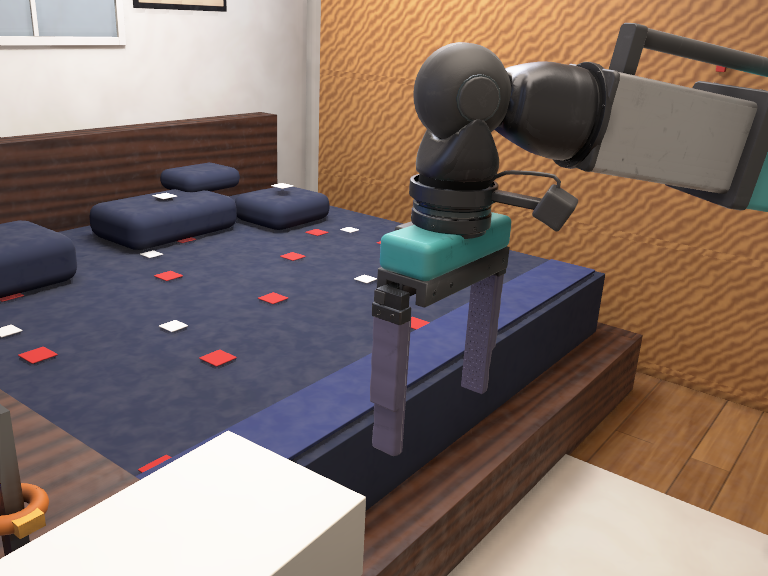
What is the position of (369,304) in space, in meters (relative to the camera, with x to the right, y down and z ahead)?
(-0.047, 0.053, 2.338)

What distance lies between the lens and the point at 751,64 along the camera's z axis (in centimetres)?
60.0

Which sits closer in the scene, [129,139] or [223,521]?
[223,521]

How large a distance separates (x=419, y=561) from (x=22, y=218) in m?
2.025

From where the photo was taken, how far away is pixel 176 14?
349.7 centimetres

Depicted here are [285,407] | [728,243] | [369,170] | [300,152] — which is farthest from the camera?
[300,152]

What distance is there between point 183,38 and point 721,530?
3.107m

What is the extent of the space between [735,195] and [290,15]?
12.679 feet

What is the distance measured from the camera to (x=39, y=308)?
2.184 meters

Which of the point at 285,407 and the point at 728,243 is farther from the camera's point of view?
the point at 728,243

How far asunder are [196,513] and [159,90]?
3.130 metres

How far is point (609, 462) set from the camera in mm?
2413

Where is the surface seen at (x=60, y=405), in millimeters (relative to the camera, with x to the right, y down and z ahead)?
(-743, 270, 1671)

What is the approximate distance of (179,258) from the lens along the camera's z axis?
267.1 cm

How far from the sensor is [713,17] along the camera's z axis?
100.16 inches

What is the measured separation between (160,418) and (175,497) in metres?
0.887

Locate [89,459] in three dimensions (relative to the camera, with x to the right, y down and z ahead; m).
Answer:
(-0.422, 0.246, 1.043)

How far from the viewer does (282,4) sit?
401.4cm

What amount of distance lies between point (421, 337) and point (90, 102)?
2.087 m

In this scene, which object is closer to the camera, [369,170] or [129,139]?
[129,139]

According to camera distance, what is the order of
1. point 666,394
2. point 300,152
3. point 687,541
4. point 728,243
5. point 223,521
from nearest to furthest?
point 223,521, point 687,541, point 728,243, point 666,394, point 300,152

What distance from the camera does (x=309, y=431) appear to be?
62.63 inches

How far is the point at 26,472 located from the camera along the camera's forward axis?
1.007 m
